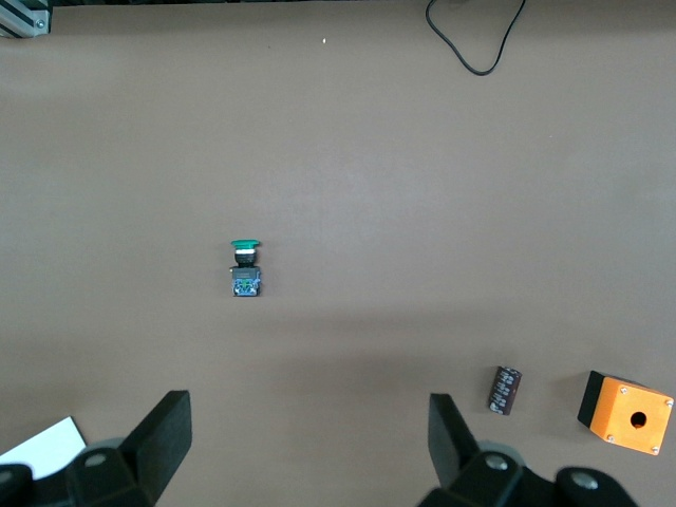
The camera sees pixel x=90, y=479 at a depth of 99 mm.
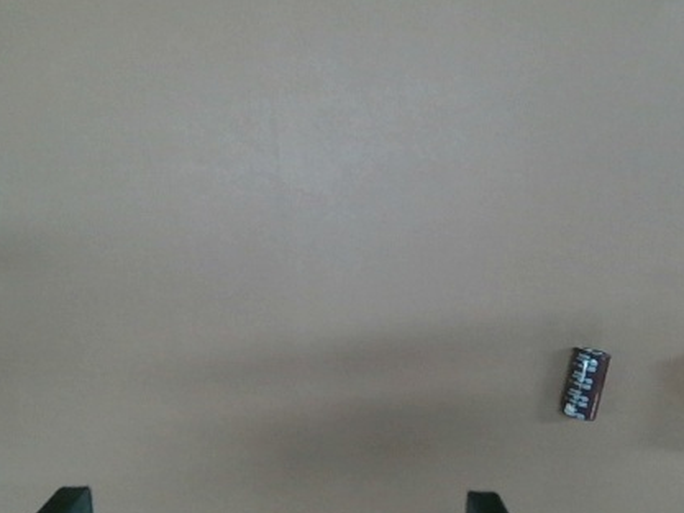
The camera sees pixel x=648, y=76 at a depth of 573 mm.
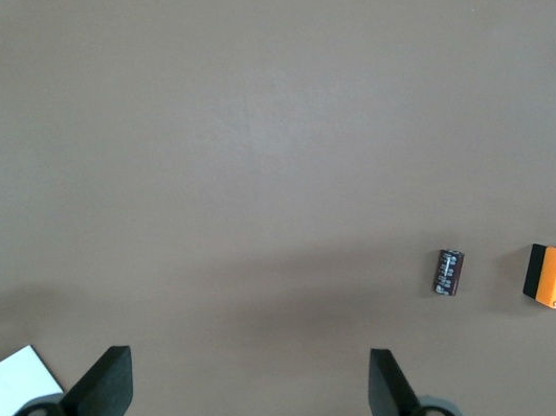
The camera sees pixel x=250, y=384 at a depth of 610 mm.
